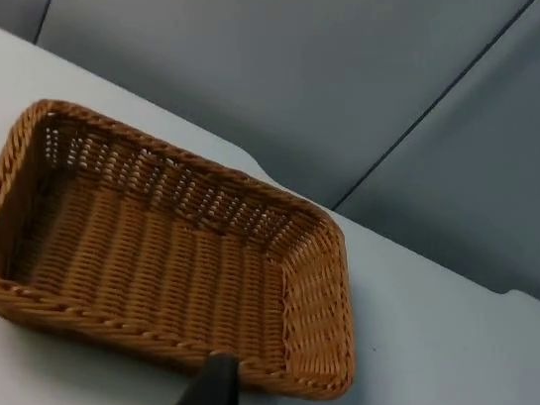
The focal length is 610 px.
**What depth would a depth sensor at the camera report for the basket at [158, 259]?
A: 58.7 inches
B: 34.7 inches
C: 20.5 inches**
C

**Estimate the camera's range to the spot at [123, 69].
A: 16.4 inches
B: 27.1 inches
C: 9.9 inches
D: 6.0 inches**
B

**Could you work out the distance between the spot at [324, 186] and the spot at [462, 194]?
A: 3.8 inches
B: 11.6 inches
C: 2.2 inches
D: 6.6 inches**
D

